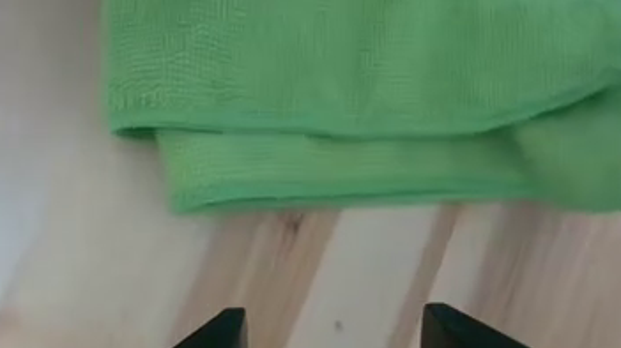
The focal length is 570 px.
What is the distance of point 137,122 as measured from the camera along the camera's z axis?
173 mm

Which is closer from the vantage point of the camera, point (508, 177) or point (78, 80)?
point (78, 80)

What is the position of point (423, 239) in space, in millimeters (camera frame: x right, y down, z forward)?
(41, 24, 212)

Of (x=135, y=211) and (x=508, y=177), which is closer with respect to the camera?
(x=135, y=211)

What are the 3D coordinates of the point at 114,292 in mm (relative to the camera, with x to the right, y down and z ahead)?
(-62, 37, 175)

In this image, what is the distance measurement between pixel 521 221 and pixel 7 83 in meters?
0.19

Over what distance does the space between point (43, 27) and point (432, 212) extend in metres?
0.15

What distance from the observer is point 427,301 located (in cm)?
20.9

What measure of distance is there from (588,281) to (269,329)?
13.4cm

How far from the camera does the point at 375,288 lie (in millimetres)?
203

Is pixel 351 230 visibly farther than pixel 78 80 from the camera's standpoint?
Yes

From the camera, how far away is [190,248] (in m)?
0.18

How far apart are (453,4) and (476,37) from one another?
0.59 inches

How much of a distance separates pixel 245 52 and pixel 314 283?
0.08 m

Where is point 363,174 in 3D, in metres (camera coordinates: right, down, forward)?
(0.018, 0.000, 0.198)

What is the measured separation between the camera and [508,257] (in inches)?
8.78

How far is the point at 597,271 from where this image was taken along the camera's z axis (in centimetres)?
23.5

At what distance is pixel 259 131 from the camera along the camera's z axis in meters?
0.19

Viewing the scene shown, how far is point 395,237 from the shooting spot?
8.23 inches

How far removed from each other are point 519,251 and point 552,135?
5.1cm

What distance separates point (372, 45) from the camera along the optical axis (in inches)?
7.92
